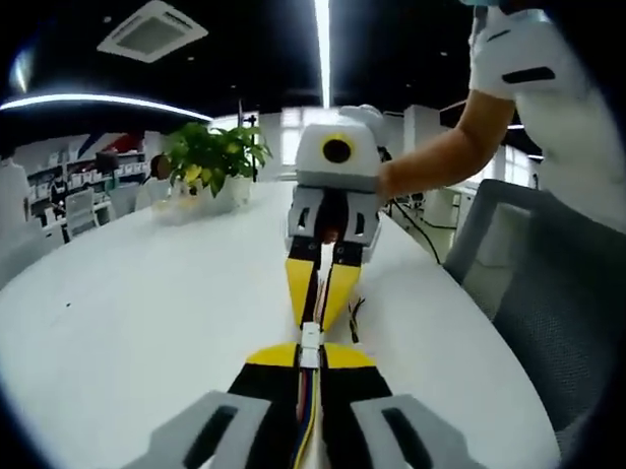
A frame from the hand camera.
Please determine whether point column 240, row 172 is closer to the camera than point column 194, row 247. No.
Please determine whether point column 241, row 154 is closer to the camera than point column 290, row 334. No.
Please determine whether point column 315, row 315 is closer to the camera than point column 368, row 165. Yes.
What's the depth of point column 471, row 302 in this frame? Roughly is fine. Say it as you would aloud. Twenty-one centimetres.
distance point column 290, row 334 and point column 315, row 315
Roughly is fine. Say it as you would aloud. Five centimetres.
